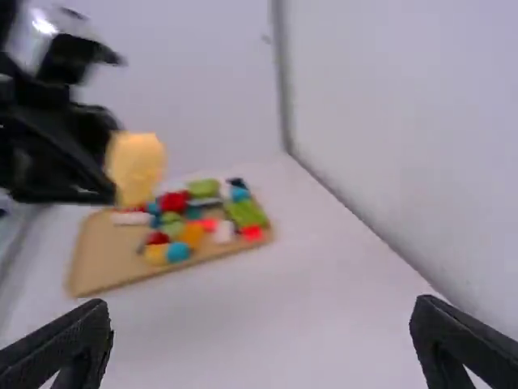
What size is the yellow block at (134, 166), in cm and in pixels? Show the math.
Real span ≈ 5.1 cm
Edges: (131, 206), (137, 134)
Span in the image = √((137 - 131)² + (206 - 134)²) = 72 px
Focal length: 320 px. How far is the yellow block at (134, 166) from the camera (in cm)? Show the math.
Distance from the camera = focal length · real span / span in the image = 320 · 5.1 / 72 = 22.7 cm
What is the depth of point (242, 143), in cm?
90.8
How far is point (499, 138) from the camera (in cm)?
34.9
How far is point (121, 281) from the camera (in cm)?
53.4
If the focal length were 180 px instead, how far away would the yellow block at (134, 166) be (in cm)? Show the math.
Distance from the camera = focal length · real span / span in the image = 180 · 5.1 / 72 = 12.7 cm
